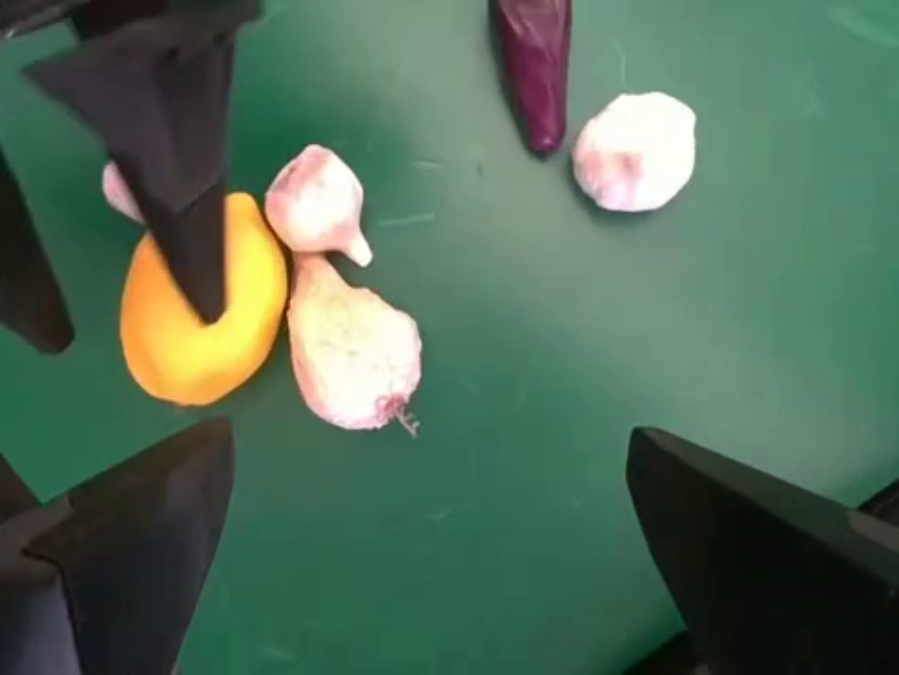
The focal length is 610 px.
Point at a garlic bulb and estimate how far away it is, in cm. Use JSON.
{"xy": [633, 149], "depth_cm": 17.7}
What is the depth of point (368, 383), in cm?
18.3
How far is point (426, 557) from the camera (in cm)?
21.7
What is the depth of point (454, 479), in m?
0.214
